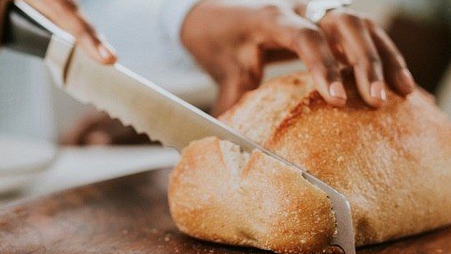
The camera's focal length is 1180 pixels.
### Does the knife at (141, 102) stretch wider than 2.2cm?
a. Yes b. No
a

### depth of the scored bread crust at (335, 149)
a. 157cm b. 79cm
b

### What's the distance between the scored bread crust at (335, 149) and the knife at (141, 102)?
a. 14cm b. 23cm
a

